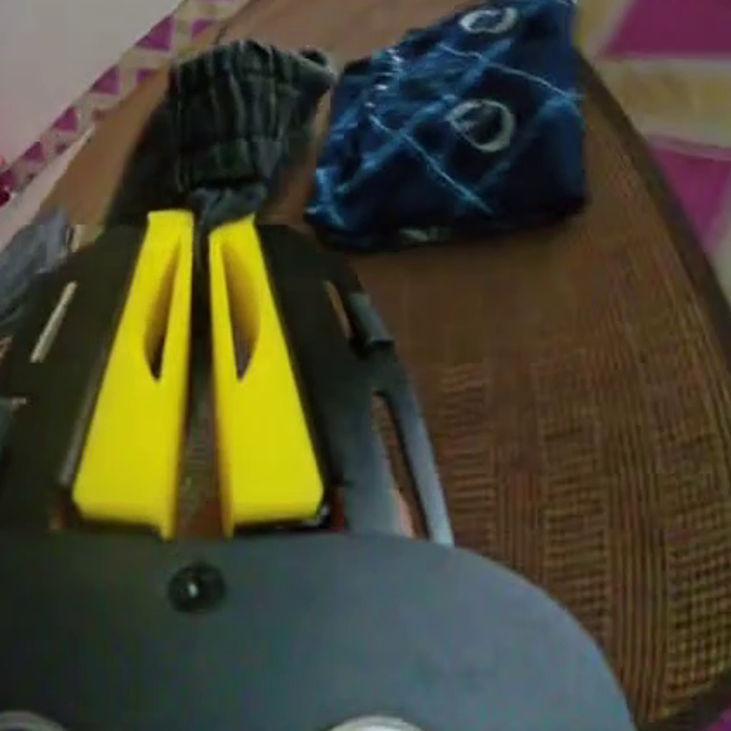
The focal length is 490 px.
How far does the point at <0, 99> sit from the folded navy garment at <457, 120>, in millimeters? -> 2876 millimeters
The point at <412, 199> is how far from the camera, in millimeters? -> 418 millimeters
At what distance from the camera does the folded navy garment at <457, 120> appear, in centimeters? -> 40.5 centimeters
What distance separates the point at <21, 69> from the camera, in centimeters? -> 177.4 centimeters
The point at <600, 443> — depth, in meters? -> 0.282 meters
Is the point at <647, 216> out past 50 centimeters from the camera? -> no
